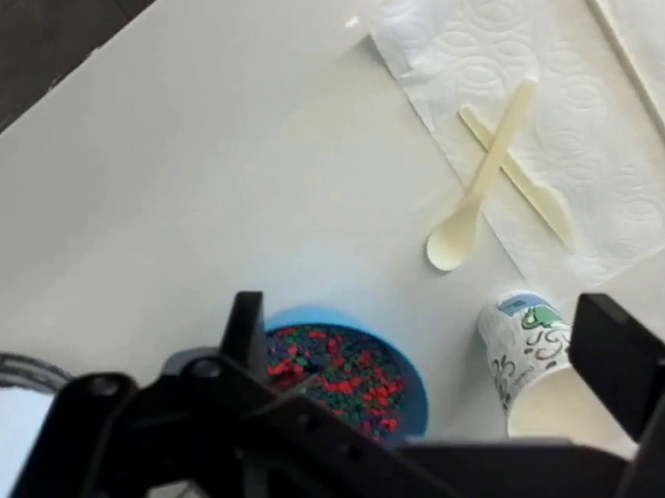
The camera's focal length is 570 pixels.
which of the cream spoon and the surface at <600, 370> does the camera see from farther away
Of the cream spoon and the surface at <600, 370>, the camera is farther from the cream spoon.

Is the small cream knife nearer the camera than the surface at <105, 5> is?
yep

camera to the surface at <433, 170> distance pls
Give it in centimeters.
The z-distance from the camera to the surface at <433, 170> is 41.2 centimetres.

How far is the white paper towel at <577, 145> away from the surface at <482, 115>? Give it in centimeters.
Going straight from the white paper towel at <577, 145> to the surface at <482, 115> covers 7.3 centimetres.

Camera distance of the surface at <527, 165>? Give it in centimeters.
From the viewpoint of this photo, the surface at <527, 165> is 41.4 centimetres away.

